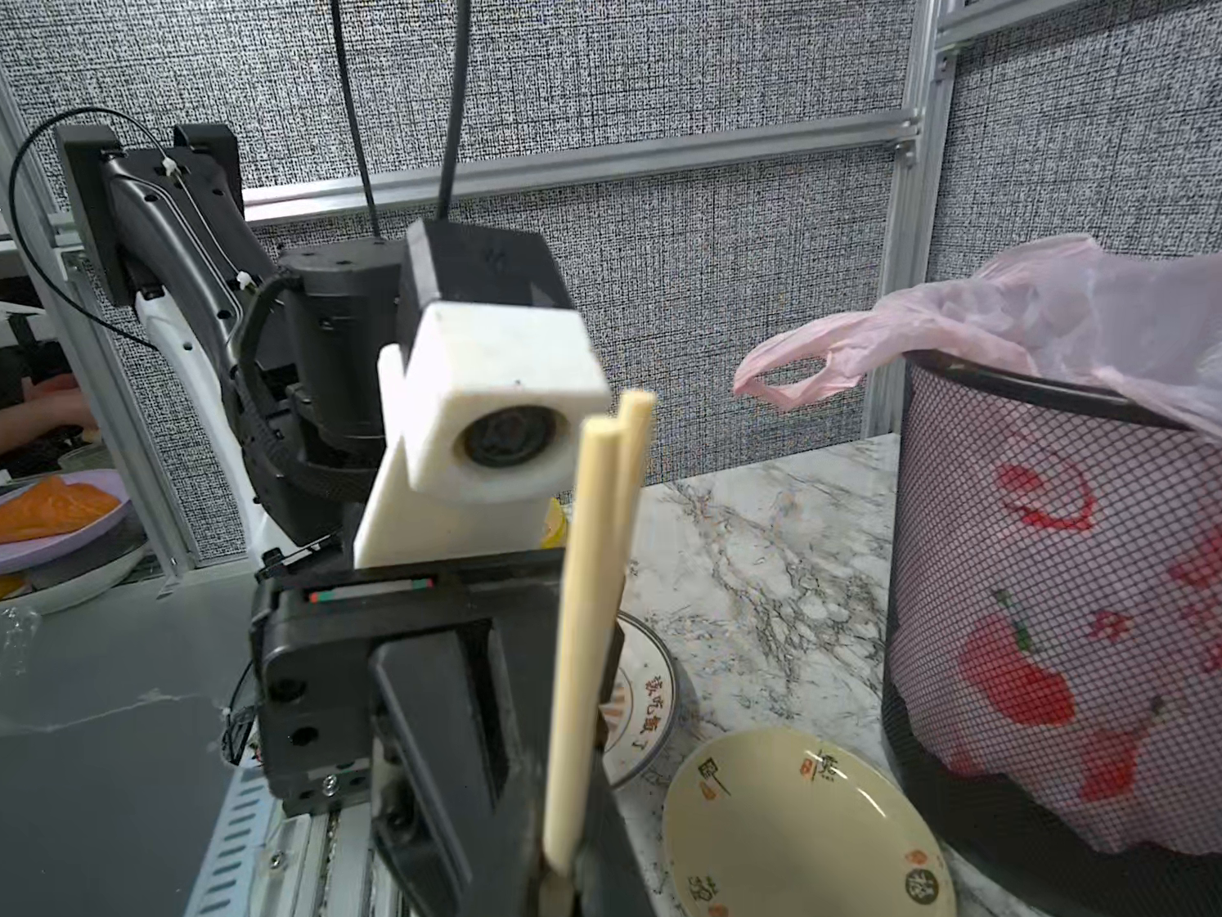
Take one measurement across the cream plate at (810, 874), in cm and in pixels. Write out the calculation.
Actual size ≈ 15.3 cm
Edge pixels: (667, 854), (941, 854)
Size in pixels = 941 - 667 = 274 px
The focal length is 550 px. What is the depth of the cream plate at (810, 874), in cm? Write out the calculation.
Distance from the camera = focal length · actual size / size in pixels = 550 · 15.3 / 274 = 30.7 cm
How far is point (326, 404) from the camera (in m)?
0.18
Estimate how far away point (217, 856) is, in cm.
37.5
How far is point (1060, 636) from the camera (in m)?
0.24
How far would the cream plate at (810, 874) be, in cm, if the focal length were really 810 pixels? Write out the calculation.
Distance from the camera = focal length · actual size / size in pixels = 810 · 15.3 / 274 = 45.2 cm
